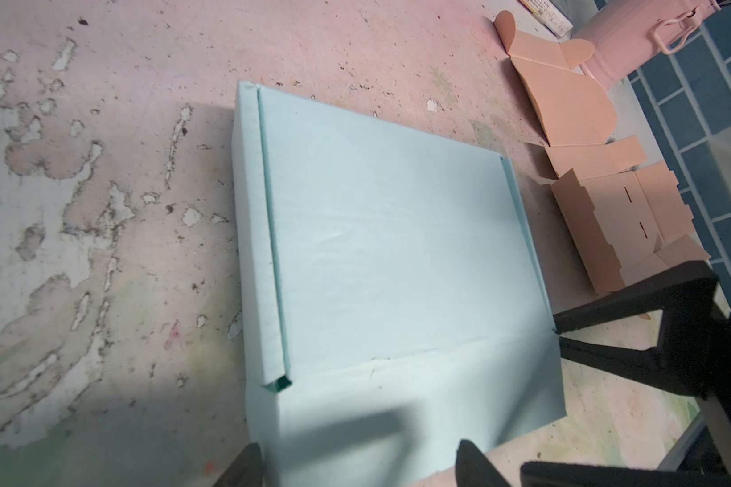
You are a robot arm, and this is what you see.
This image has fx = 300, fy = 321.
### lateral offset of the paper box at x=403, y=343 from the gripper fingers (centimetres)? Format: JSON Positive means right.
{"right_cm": 1.8}

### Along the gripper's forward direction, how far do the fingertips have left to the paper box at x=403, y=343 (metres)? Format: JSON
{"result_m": 0.030}

